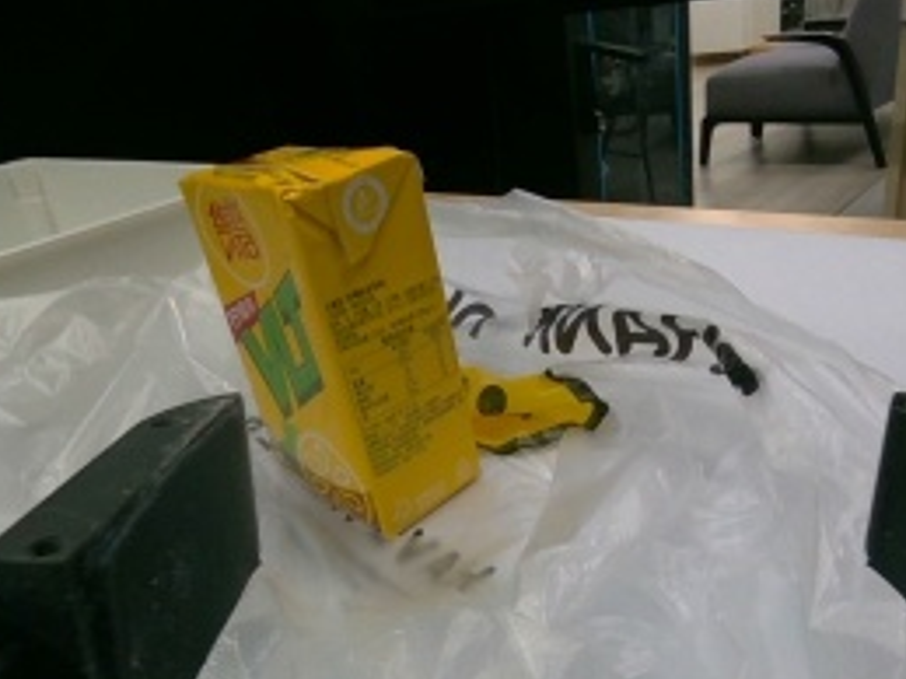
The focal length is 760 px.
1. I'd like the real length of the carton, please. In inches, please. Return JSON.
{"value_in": 4.6}
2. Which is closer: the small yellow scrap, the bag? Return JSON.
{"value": "bag"}
